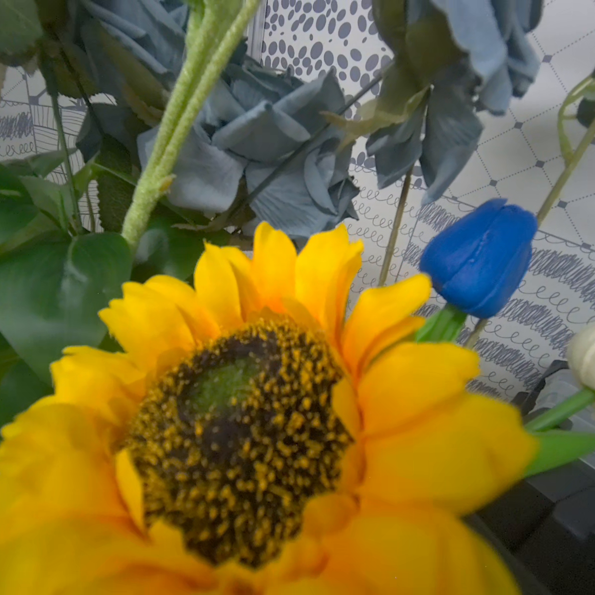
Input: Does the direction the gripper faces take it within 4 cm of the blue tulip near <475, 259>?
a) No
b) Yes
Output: a
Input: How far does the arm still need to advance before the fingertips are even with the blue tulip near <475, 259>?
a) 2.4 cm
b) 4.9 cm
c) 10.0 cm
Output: b
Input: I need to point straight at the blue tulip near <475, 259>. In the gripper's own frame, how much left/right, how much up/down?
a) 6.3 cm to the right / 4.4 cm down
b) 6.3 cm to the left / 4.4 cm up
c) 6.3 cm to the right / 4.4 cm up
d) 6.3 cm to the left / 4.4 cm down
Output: c
